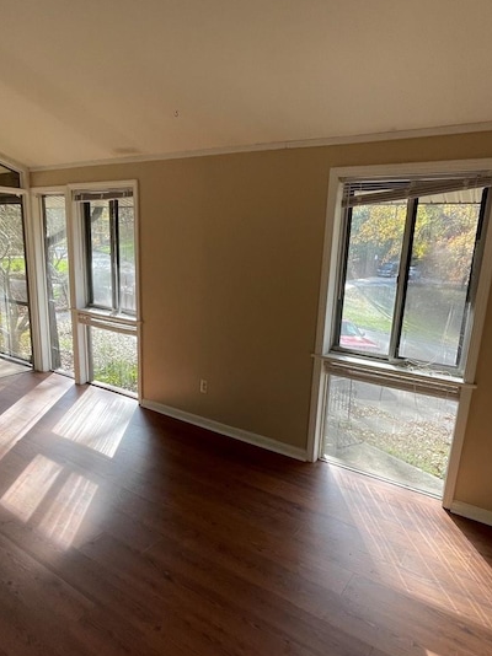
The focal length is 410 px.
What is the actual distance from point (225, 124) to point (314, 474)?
2471 millimetres

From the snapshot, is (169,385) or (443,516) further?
(169,385)

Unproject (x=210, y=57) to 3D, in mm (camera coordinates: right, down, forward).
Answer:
(-173, -1348, 2135)

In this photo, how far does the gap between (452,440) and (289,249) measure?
5.37 feet

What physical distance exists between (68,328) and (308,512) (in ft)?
11.0

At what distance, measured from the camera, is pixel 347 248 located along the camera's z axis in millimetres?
2815

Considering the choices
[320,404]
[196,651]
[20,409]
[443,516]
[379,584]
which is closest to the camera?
[196,651]

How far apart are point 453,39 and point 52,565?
2984 mm

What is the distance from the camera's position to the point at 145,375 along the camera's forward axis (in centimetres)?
397

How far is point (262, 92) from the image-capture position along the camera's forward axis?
2345 millimetres

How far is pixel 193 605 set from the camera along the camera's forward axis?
5.89ft

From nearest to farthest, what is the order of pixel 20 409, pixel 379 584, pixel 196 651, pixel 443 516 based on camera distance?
pixel 196 651 → pixel 379 584 → pixel 443 516 → pixel 20 409

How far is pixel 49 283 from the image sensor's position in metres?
4.62

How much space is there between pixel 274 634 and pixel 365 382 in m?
1.63

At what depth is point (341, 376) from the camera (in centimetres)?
290

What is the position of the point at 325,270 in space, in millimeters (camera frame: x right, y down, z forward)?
(538, -373, 2783)

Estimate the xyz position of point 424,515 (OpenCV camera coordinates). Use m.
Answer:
(1.11, 1.17, 2.46)

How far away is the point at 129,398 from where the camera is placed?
4185 millimetres

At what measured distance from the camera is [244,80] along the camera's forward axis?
2.27 m

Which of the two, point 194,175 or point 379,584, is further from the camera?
point 194,175

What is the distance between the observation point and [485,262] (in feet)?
7.40

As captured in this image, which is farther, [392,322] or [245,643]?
[392,322]

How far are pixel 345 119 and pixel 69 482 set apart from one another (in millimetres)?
2835
